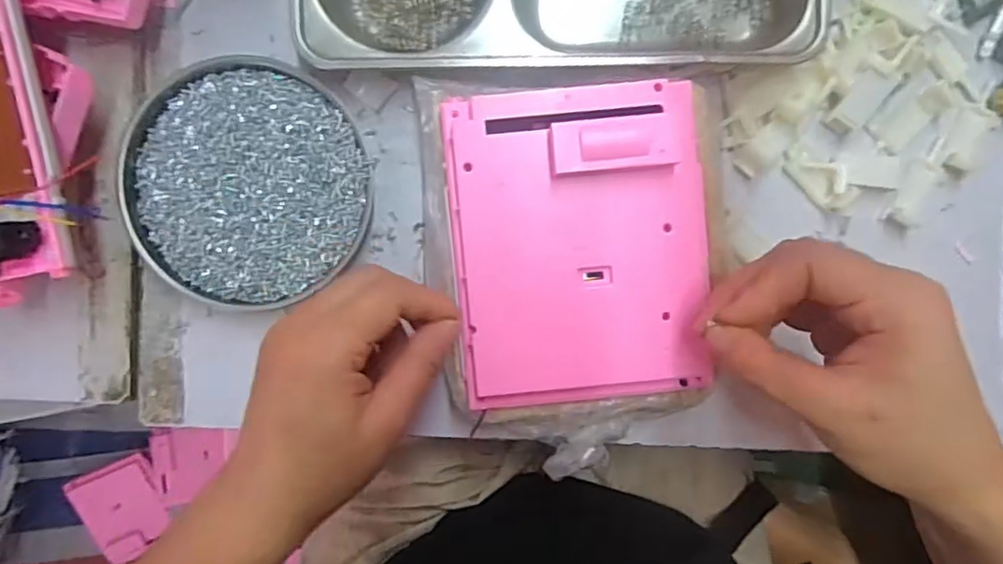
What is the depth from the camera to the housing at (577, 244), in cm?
31.1
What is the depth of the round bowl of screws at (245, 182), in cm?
34.7
